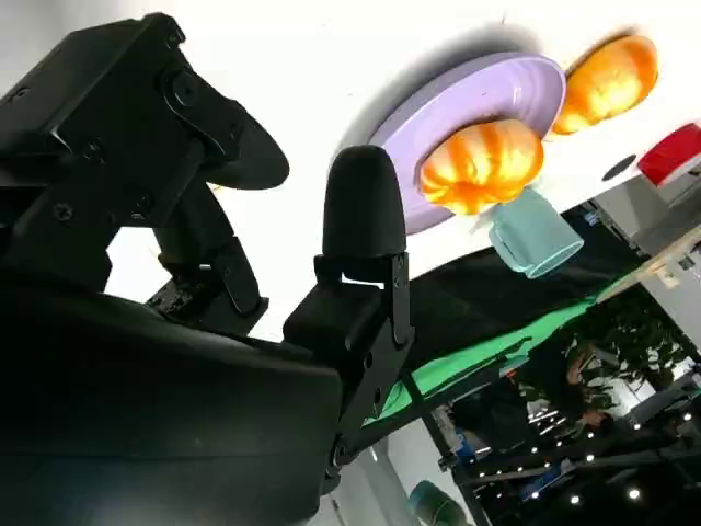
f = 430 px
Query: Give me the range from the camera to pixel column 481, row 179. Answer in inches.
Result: Approximately 13.7 in.
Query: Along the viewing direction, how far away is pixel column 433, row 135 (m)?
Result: Approximately 0.336 m.
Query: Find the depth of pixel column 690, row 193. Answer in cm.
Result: Approximately 179.1 cm.
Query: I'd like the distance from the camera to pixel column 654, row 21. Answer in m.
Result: Approximately 0.354 m.
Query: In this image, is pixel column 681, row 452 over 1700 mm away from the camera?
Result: Yep.
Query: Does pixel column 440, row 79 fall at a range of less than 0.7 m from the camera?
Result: Yep.
